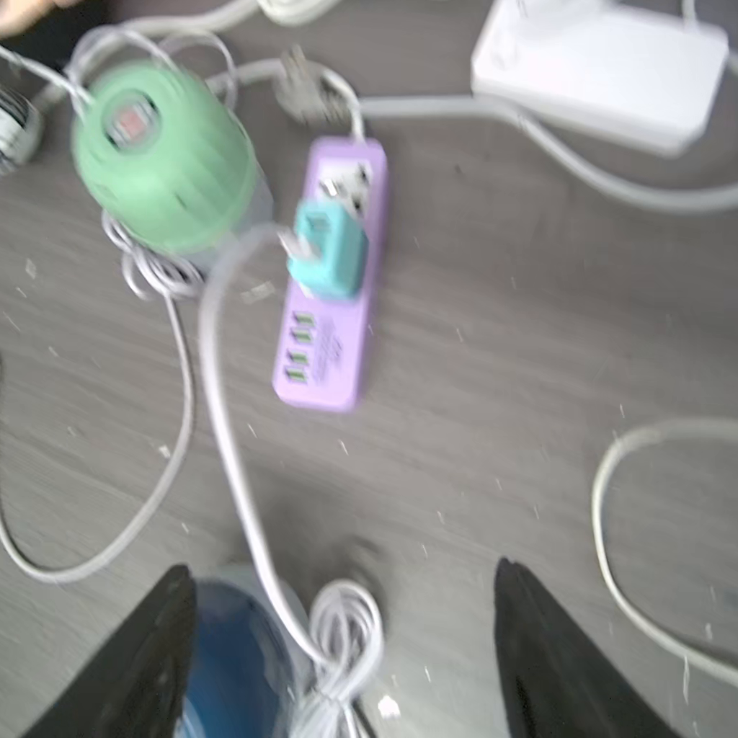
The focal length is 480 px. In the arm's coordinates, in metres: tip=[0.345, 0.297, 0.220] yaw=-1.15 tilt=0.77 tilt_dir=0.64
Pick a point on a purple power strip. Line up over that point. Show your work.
Purple power strip: pixel (335, 358)
Spot straight below the gripper: (426, 504)
Offset right in the picture: about -0.047 m
Offset up in the picture: about 0.076 m
Picture right, in the arm's axes = (cos(yaw), sin(yaw)) = (cos(-1.15), sin(-1.15)) = (0.408, -0.913)
Picture up, in the arm's axes = (-sin(yaw), cos(yaw)) = (0.913, 0.408)
Move = offset right * picture right + offset up * picture up = -0.047 * (0.408, -0.913) + 0.076 * (0.913, 0.408) = (0.050, 0.074) m
Target = tip + move = (0.345, 0.297) + (0.050, 0.074) = (0.395, 0.371) m
Distance to move = sqrt(0.050^2 + 0.074^2) = 0.089 m
Lined up already (within 0.02 m)? 0.089 >= 0.02, so no
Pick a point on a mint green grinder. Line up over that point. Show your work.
Mint green grinder: pixel (166, 162)
Spot straight below the gripper: (426, 504)
Offset right in the picture: about -0.114 m
Offset up in the picture: about 0.153 m
Picture right, in the arm's axes = (cos(yaw), sin(yaw)) = (cos(-1.15), sin(-1.15)) = (0.408, -0.913)
Picture up, in the arm's axes = (-sin(yaw), cos(yaw)) = (0.913, 0.408)
Move = offset right * picture right + offset up * picture up = -0.114 * (0.408, -0.913) + 0.153 * (0.913, 0.408) = (0.093, 0.167) m
Target = tip + move = (0.345, 0.297) + (0.093, 0.167) = (0.438, 0.464) m
Distance to move = sqrt(0.093^2 + 0.167^2) = 0.191 m
Lined up already (within 0.02 m)? 0.191 >= 0.02, so no
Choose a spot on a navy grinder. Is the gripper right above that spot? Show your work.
Navy grinder: pixel (231, 651)
Spot straight below the gripper: (426, 504)
Offset right in the picture: about -0.076 m
Offset up in the picture: about -0.049 m
Picture right, in the arm's axes = (cos(yaw), sin(yaw)) = (cos(-1.15), sin(-1.15)) = (0.408, -0.913)
Picture up, in the arm's axes = (-sin(yaw), cos(yaw)) = (0.913, 0.408)
Move = offset right * picture right + offset up * picture up = -0.076 * (0.408, -0.913) + (-0.049) * (0.913, 0.408) = (-0.076, 0.049) m
Target = tip + move = (0.345, 0.297) + (-0.076, 0.049) = (0.269, 0.346) m
Distance to move = sqrt((-0.076)^2 + 0.049^2) = 0.090 m
Lined up (within 0.02 m)? 0.090 >= 0.02, so no
